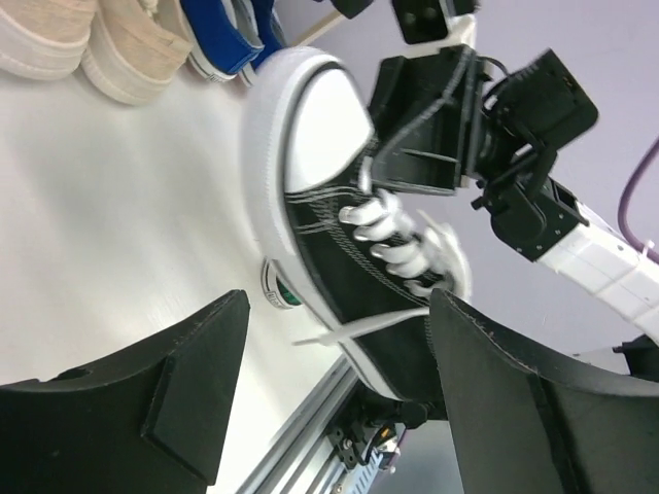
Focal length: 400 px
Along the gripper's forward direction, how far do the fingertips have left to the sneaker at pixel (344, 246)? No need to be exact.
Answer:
0.06 m
